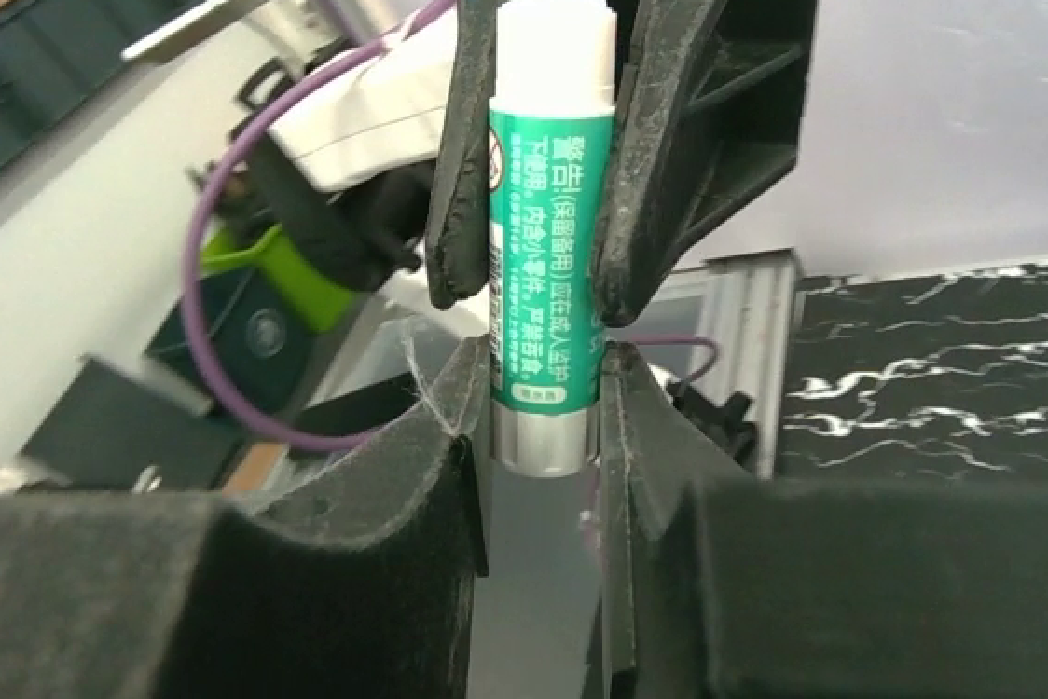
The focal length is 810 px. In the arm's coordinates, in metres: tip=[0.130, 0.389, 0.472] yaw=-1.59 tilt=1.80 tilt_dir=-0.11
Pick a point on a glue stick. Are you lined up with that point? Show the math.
Glue stick: pixel (552, 110)
Spot straight below the gripper: (553, 355)
Gap right in the image: about 0.022 m
Gap up in the image: about -0.008 m, after correcting for the viewing angle (in raw pixels, the point is above the landing spot)
Image right, in the arm's axes = (cos(yaw), sin(yaw)) = (cos(-1.59), sin(-1.59)) = (-0.019, -1.000)
Image up, in the arm's axes = (-sin(yaw), cos(yaw)) = (1.000, -0.019)
Move = gap right * image right + gap up * image up = 0.022 * (-0.019, -1.000) + (-0.008) * (1.000, -0.019) = (-0.008, -0.022) m
New position = tip + move = (0.130, 0.389) + (-0.008, -0.022) = (0.122, 0.367) m
Length of the move = sqrt((-0.008)^2 + (-0.022)^2) = 0.023 m
Lined up (within 0.02 m)? 0.023 >= 0.02, so no
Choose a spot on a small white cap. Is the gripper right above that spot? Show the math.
Small white cap: pixel (552, 23)
Spot straight below the gripper: (553, 355)
Gap right in the image: about 0.026 m
Gap up in the image: about -0.003 m
Image right, in the arm's axes = (cos(yaw), sin(yaw)) = (cos(-1.59), sin(-1.59)) = (-0.019, -1.000)
Image up, in the arm's axes = (-sin(yaw), cos(yaw)) = (1.000, -0.019)
Move = gap right * image right + gap up * image up = 0.026 * (-0.019, -1.000) + (-0.003) * (1.000, -0.019) = (-0.003, -0.026) m
New position = tip + move = (0.130, 0.389) + (-0.003, -0.026) = (0.127, 0.363) m
Length of the move = sqrt((-0.003)^2 + (-0.026)^2) = 0.026 m
Lined up (within 0.02 m)? 0.026 >= 0.02, so no
